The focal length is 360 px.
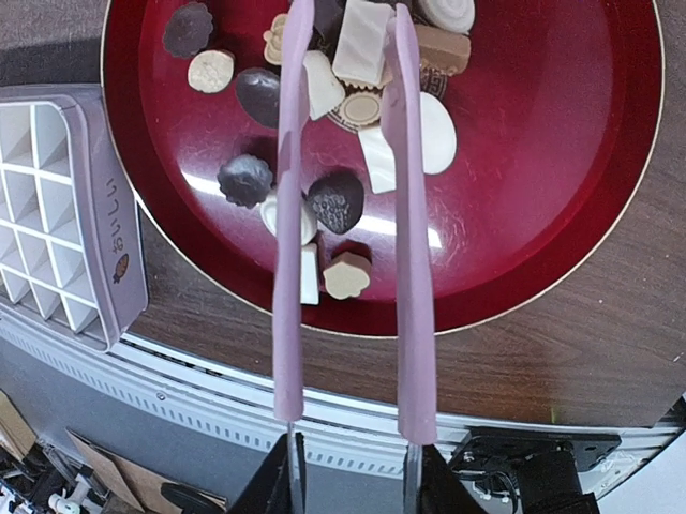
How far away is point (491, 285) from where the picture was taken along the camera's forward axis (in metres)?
0.213

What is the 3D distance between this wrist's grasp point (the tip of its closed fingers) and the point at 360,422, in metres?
0.234

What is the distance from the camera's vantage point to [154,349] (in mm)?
293

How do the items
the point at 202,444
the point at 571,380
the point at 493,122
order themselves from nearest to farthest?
the point at 493,122, the point at 571,380, the point at 202,444

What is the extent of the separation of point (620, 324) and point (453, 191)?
0.182 m

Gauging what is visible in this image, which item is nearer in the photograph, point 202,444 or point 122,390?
point 122,390

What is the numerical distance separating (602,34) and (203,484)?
64.8 cm

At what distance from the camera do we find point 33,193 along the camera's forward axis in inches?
7.74

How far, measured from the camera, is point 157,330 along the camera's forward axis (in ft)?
0.921

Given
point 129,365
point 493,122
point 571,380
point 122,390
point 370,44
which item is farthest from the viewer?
point 122,390

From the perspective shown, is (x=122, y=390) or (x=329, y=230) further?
(x=122, y=390)

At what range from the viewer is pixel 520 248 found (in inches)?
8.05

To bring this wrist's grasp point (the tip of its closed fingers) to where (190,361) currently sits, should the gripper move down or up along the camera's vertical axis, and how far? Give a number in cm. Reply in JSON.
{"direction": "down", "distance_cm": 4.1}

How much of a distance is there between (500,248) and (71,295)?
288mm

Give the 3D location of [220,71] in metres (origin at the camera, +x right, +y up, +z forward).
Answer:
(-0.063, 0.091, 0.157)

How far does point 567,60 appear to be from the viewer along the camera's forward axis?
14.8cm

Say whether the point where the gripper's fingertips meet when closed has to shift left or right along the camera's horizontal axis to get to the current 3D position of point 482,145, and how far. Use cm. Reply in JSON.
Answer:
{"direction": "right", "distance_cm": 7.0}

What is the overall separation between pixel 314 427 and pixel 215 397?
98 millimetres

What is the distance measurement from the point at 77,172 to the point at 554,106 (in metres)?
0.257

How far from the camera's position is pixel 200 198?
21.1 centimetres

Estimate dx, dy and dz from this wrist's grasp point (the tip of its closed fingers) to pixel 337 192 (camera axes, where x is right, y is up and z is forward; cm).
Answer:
(-0.7, 8.6, 9.0)

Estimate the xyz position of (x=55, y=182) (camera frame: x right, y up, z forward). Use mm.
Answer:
(-186, 46, 176)

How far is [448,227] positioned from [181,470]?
49.0cm

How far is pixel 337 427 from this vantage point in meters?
0.313

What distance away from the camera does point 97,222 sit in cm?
18.1

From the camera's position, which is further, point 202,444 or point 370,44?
point 202,444

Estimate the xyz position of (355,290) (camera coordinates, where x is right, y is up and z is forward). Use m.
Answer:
(0.004, -0.021, 0.210)
